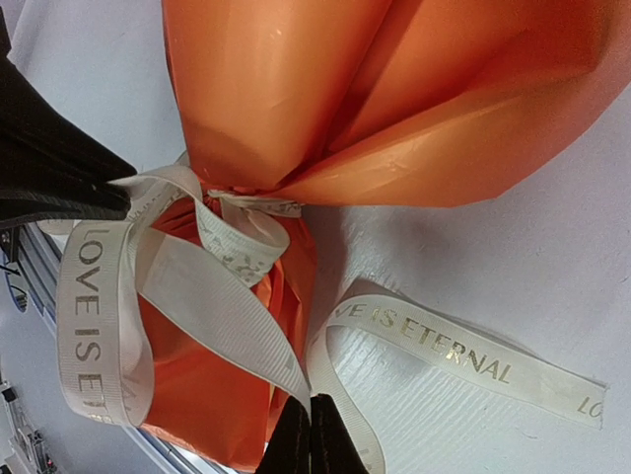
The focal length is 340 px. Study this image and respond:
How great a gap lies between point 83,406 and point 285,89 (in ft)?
0.38

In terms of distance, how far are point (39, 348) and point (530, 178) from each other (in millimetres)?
519

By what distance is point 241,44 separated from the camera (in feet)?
0.21

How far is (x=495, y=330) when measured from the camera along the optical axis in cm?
13.5

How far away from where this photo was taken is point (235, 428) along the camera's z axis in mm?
140

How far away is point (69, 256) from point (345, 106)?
0.10 m

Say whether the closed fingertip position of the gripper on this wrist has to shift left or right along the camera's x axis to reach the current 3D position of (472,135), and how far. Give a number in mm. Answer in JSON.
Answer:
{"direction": "right", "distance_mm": 34}

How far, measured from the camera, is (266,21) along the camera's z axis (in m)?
0.06

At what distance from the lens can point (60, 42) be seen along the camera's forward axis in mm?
248

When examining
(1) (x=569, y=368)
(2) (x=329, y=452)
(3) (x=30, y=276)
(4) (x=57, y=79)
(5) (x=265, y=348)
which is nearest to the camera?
(2) (x=329, y=452)

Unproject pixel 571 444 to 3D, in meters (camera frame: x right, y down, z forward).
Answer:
(0.143, 0.112, 0.121)

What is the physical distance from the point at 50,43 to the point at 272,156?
1.238ft

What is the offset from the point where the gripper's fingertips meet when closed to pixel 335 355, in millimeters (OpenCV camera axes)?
(12, 11, 76)

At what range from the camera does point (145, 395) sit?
4.22 inches

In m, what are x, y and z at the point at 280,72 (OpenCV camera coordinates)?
(-0.006, -0.037, 0.070)

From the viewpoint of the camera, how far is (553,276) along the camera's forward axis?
122 mm

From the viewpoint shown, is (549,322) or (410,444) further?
(410,444)

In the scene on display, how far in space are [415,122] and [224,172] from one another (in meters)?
0.06

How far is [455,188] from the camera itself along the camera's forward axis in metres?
0.08

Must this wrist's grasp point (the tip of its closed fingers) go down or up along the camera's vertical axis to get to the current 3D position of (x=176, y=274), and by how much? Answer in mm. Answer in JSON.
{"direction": "up", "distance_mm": 40}

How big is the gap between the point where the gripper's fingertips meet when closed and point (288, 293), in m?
0.04

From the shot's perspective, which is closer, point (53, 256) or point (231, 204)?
point (231, 204)

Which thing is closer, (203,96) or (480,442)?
(203,96)

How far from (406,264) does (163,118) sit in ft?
0.56

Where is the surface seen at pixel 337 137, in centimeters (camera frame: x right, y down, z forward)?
(0.8, -2.7, 8.9)

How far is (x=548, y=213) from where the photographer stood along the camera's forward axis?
120mm

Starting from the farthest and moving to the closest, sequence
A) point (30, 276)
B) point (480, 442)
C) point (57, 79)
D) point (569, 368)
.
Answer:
point (30, 276) → point (57, 79) → point (480, 442) → point (569, 368)
